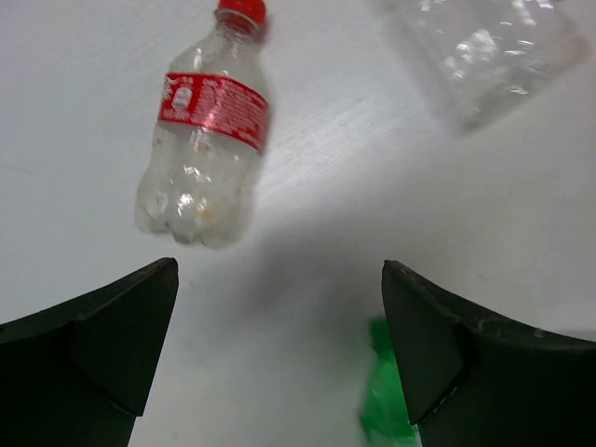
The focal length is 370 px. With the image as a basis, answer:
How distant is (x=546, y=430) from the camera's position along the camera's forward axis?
0.186 feet

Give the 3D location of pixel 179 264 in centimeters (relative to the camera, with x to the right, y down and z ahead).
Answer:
(-8.2, 2.8, 26.9)

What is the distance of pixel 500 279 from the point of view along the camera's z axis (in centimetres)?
25.3

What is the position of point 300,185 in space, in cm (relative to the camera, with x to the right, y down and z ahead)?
(0.7, -2.9, 25.8)

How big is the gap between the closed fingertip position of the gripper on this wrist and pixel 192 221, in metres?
0.10

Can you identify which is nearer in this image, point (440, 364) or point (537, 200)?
point (440, 364)

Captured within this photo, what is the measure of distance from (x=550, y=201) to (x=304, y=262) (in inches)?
6.85

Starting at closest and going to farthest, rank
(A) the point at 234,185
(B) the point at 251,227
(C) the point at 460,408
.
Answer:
(C) the point at 460,408
(A) the point at 234,185
(B) the point at 251,227

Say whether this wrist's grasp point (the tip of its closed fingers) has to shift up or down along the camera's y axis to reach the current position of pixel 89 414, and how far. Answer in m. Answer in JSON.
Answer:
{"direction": "down", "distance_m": 0.029}

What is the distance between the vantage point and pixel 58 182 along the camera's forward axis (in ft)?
0.89

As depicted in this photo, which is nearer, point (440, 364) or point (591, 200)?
point (440, 364)

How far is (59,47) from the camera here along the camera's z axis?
10.38 inches

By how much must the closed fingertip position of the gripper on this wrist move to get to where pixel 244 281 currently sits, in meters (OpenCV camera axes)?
(-0.028, 0.023, 0.117)

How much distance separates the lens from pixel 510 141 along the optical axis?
246mm

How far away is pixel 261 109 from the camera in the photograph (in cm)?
22.6

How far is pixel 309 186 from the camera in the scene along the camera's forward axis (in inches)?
10.16

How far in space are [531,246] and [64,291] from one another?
342 millimetres

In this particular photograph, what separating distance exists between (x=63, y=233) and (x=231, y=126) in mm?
164

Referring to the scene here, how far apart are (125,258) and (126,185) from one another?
5.4 centimetres

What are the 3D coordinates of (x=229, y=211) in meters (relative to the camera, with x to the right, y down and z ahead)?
(-0.042, -0.010, 0.249)

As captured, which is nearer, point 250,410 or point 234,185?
point 234,185

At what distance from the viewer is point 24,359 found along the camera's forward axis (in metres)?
0.07

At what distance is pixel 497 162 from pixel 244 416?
258 mm

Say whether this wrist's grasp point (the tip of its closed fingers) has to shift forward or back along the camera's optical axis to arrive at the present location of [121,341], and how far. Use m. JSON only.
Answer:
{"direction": "back", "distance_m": 0.047}

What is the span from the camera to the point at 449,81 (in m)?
0.25

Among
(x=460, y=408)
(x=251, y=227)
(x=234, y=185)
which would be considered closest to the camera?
(x=460, y=408)

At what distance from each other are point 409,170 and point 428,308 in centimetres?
17.3
